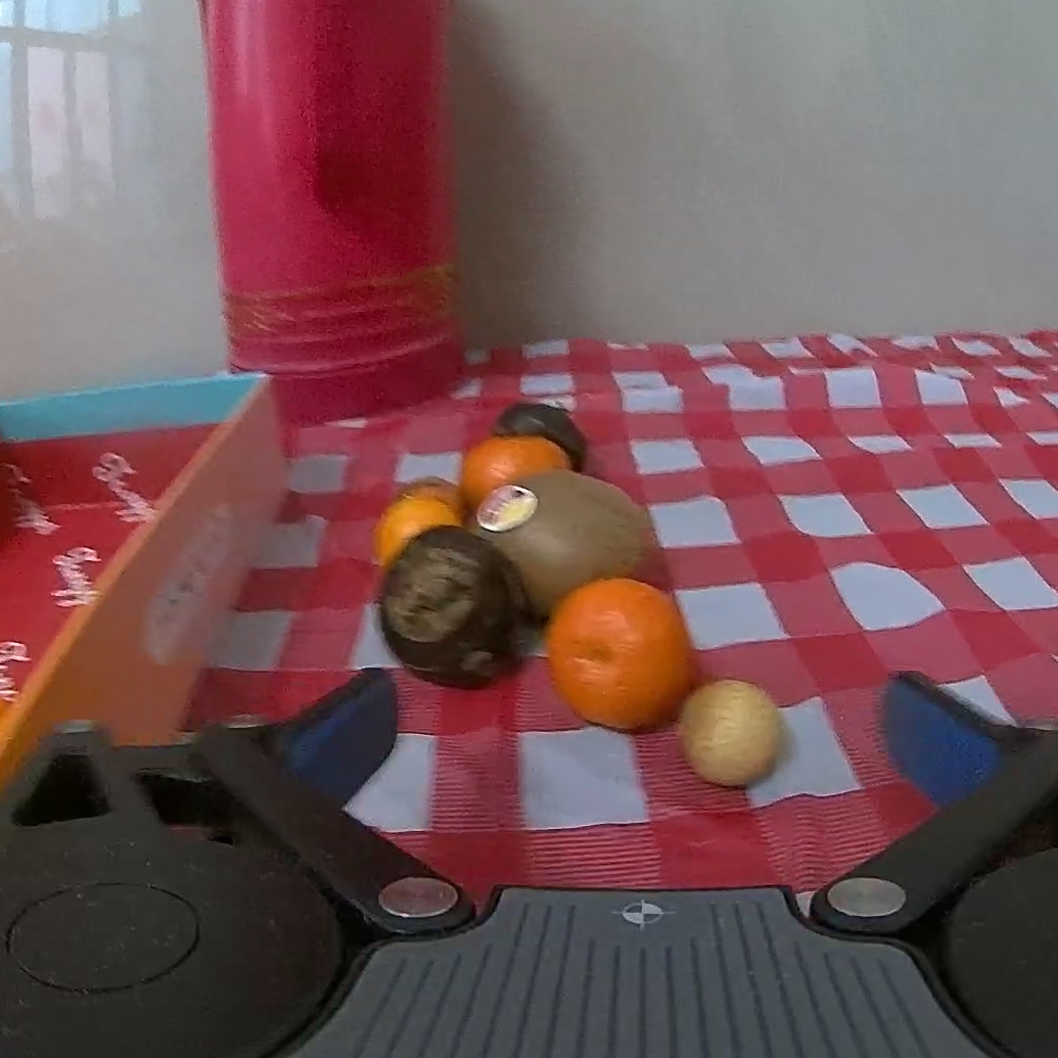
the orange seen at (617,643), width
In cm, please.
A grasp on the orange seen at (617,643) requires a jaw opening of about 3.7 centimetres.

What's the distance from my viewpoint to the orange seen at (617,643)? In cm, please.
In this image, the depth of the orange seen at (617,643) is roughly 18.9 centimetres.

